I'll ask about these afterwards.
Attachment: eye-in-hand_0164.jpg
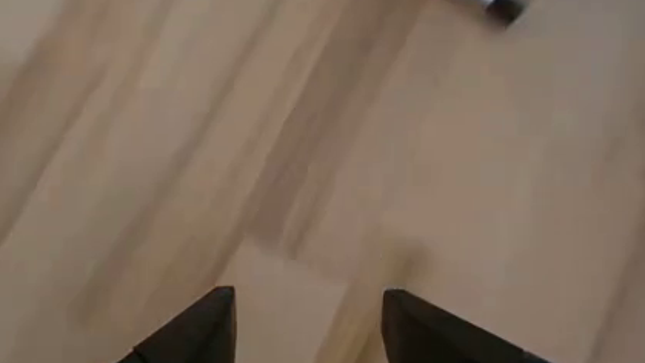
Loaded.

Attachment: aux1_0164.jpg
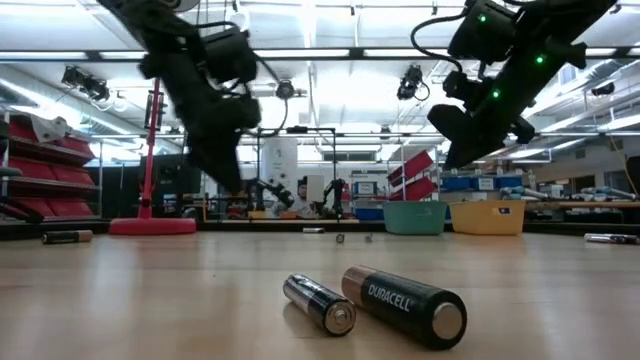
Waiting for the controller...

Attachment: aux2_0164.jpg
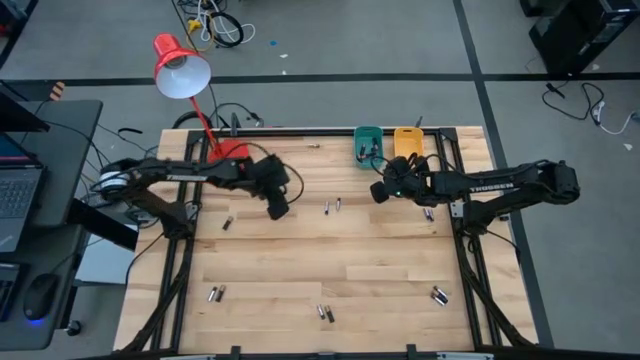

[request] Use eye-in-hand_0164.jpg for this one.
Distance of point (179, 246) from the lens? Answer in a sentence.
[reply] From the lens, point (179, 246) is about 16.5 centimetres away.
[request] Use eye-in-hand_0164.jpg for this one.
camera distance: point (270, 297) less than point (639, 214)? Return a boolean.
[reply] True
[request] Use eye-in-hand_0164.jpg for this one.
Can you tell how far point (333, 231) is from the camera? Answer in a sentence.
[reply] Point (333, 231) has a depth from the camera of 17.8 centimetres.
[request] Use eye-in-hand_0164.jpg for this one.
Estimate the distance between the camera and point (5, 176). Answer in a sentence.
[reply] From where the picture was taken, point (5, 176) is about 15.6 centimetres away.
